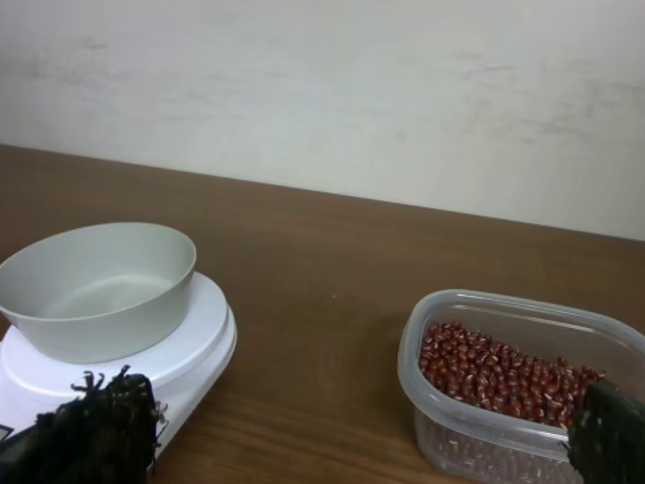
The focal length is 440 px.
**Question:** Could you tell me how far to the left or right the white scale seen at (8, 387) is from the fingers?
**Answer:** Estimate: 22.8 centimetres to the left.

**Question:** Distance of the bowl seen at (89, 289) from the gripper fingertips?
**Answer:** 32.2 centimetres.

**Question:** What's the range from the camera to the white scale?
**Answer:** It's about 27.1 centimetres away.

